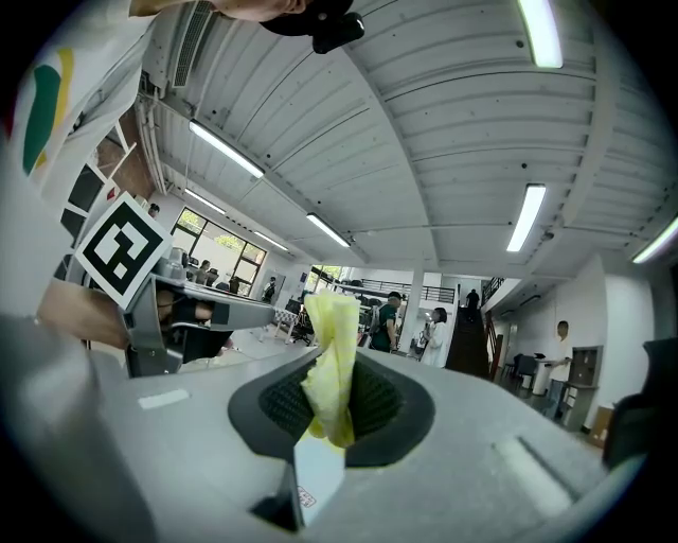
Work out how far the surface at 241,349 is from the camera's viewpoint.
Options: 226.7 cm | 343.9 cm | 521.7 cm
226.7 cm
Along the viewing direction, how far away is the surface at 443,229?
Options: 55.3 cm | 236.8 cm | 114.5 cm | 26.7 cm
236.8 cm
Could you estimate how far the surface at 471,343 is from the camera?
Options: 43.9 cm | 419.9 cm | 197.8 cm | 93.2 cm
419.9 cm
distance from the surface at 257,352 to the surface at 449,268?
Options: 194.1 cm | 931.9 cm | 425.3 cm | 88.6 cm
425.3 cm
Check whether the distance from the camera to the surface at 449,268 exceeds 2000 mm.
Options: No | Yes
Yes
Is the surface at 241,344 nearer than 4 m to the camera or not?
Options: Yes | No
Yes
